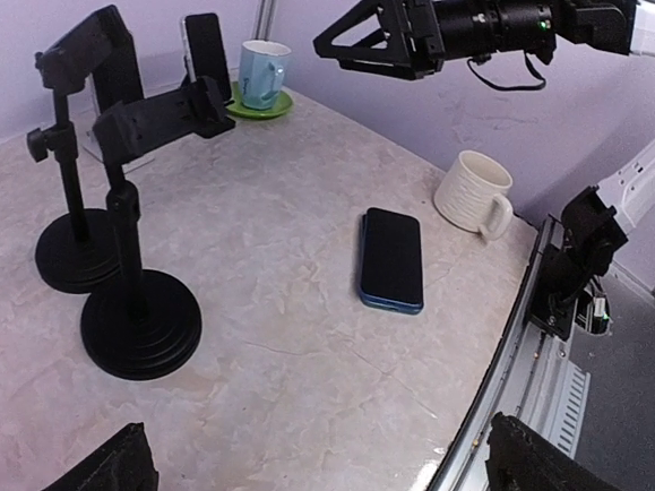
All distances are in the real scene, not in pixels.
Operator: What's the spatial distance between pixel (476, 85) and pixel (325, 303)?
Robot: 511 mm
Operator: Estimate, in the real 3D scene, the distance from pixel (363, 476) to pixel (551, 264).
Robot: 397 mm
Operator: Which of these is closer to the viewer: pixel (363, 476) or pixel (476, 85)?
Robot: pixel (363, 476)
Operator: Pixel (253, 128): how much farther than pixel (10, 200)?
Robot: 245 mm
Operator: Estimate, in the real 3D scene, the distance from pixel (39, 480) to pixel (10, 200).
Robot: 344 mm
